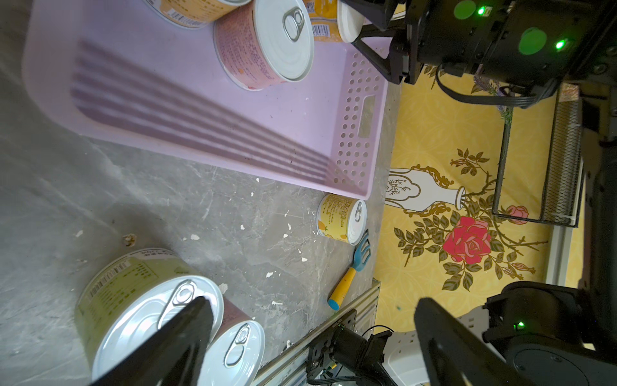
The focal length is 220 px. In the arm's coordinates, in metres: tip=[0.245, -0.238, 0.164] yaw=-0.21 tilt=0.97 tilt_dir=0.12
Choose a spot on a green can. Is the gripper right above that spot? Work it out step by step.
Green can: at (134, 290)
Where the gripper would land: (161, 227)
Error right in the picture ~ -0.037 m
Error up in the picture ~ -0.015 m
Picture right, in the arm's axes = (cos(yaw), sin(yaw)) = (cos(-0.21), sin(-0.21)) = (0.978, -0.208)
Picture up, in the arm's axes = (-sin(yaw), cos(yaw)) = (0.208, 0.978)
Move = error right * picture right + error up * picture up = -0.037 * (0.978, -0.208) + (-0.015) * (0.208, 0.978) = (-0.039, -0.007) m
New position = tip + move = (0.245, -0.238) + (-0.039, -0.007) = (0.206, -0.245) m
Length of the move = sqrt((-0.039)**2 + (-0.007)**2) = 0.040 m
Lined up (within 0.02 m)? 0.040 >= 0.02, so no
